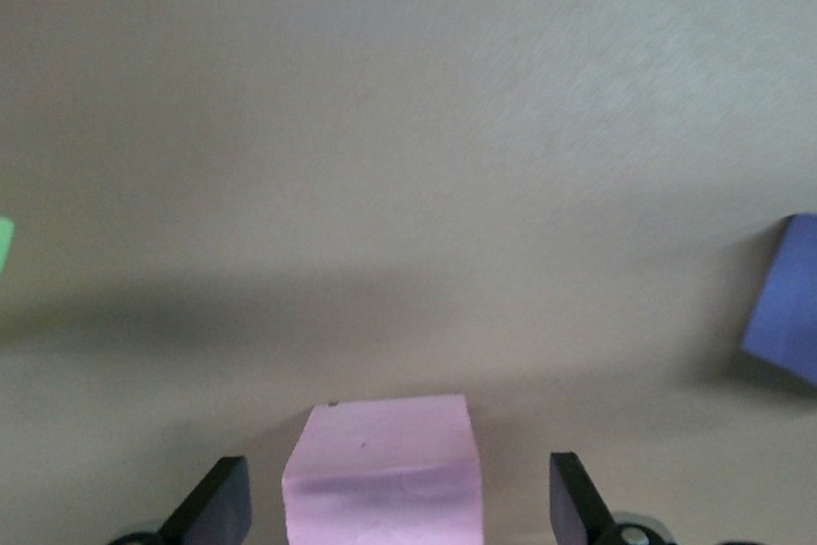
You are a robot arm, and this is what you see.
Q: How much higher or lower than the tool line is the purple block near (806, 326), as seen by the wrist camera?
A) 3.8 cm down B) 3.8 cm up
A: B
Q: What is the distance that the fingertips are from the pink block near (383, 475)?
A: 1.1 cm
Q: left or right for the purple block near (806, 326)
A) left B) right
A: B
Q: Looking down the gripper's axis, how far ahead of the tips is the purple block near (806, 326)?
A) 4.6 cm B) 0.5 cm C) 2.2 cm D) 1.0 cm
A: C
